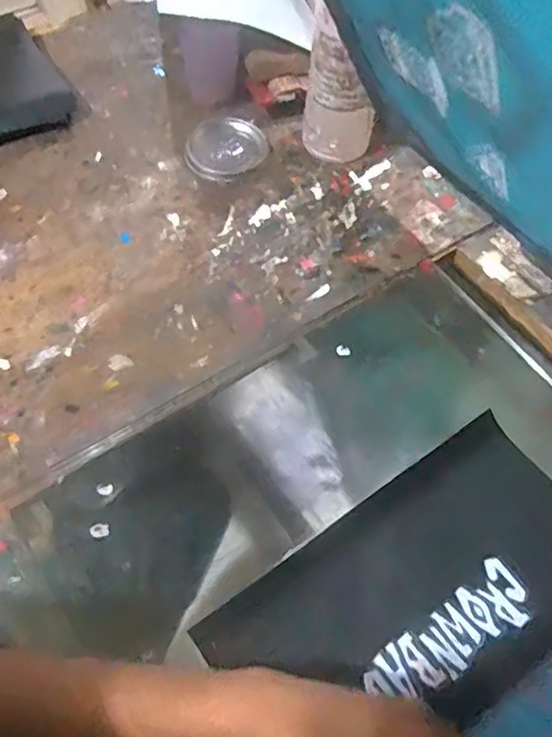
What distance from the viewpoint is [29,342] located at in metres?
0.599

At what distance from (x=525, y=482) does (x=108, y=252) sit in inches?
18.37

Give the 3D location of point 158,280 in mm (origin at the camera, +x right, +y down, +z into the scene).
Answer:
(-121, -91, 639)

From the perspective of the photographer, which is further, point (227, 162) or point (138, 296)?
point (227, 162)

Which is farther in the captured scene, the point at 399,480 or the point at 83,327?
the point at 83,327

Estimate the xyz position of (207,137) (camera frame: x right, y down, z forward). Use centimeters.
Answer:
(-8.1, -27.4, 73.4)

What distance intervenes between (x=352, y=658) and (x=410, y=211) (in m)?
0.475

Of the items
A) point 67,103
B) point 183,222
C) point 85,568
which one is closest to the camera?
point 85,568

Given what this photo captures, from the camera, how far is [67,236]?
2.175 feet

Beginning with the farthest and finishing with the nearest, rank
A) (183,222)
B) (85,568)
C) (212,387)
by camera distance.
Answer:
(183,222) → (212,387) → (85,568)

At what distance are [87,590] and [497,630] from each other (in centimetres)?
32.5

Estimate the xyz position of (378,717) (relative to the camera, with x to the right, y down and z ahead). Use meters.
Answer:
(0.058, 0.197, 0.354)

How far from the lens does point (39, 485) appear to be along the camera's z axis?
53.5 centimetres

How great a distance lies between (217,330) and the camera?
602 millimetres

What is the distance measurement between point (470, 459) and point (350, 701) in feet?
0.804

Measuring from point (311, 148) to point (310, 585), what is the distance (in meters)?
0.491

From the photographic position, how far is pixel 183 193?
70.2cm

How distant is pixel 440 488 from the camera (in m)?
0.533

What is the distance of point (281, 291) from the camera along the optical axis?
63.9 cm

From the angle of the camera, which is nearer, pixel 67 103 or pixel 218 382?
pixel 218 382

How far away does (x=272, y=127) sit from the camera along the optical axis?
0.759 m

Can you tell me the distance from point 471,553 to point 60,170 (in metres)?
0.602

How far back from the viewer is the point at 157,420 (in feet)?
1.867
